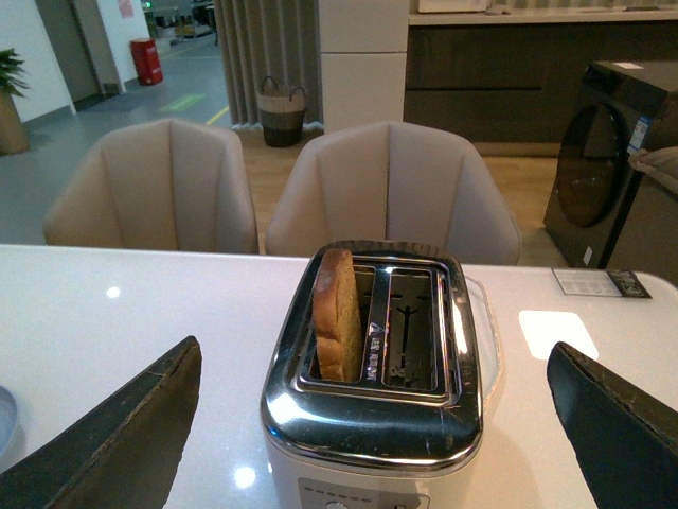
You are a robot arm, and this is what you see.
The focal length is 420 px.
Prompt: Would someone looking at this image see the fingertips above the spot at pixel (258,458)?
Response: yes

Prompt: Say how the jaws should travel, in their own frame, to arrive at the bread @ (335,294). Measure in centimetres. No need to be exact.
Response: left 1 centimetre, down 11 centimetres, forward 18 centimetres

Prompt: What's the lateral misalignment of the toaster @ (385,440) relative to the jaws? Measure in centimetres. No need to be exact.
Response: right 2 centimetres

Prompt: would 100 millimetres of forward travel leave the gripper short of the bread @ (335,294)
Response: yes

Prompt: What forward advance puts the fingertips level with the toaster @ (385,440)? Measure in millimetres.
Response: 91 millimetres

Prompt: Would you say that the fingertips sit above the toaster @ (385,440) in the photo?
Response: yes

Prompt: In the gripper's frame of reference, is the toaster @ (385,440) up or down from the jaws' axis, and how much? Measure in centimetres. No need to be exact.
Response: down 15 centimetres

